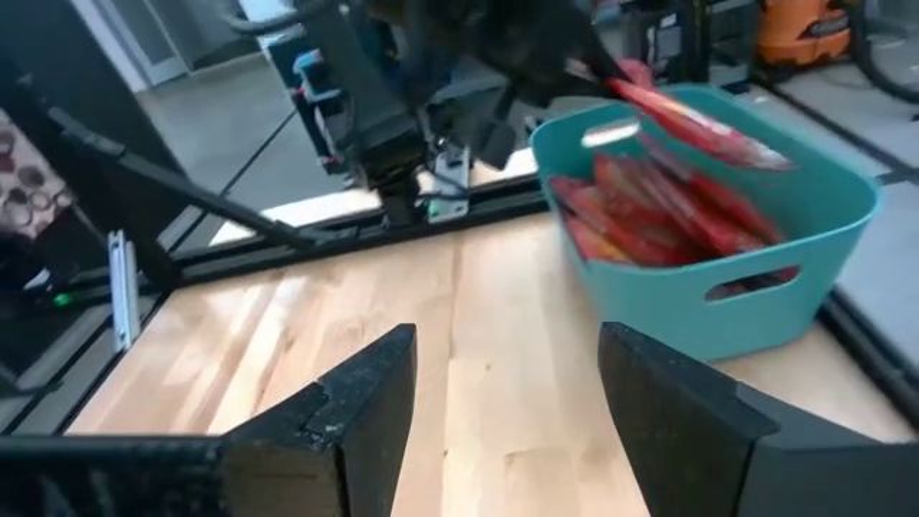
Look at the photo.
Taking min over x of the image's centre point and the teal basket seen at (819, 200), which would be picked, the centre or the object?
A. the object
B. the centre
B. the centre
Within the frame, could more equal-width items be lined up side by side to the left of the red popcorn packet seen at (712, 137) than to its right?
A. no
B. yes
B. yes
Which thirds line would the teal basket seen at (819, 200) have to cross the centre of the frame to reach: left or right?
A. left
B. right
A. left
